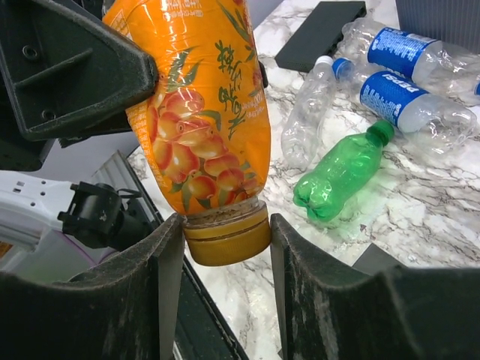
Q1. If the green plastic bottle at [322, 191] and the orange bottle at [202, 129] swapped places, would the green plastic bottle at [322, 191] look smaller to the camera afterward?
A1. no

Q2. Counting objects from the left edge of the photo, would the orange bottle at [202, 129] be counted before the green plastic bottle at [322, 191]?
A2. yes

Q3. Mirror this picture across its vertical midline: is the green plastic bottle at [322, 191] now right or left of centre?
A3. left

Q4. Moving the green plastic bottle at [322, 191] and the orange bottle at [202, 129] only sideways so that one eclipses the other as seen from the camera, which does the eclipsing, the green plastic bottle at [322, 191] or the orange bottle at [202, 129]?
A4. the orange bottle

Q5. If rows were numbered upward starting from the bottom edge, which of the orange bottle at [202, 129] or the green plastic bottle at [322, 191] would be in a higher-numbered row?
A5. the orange bottle

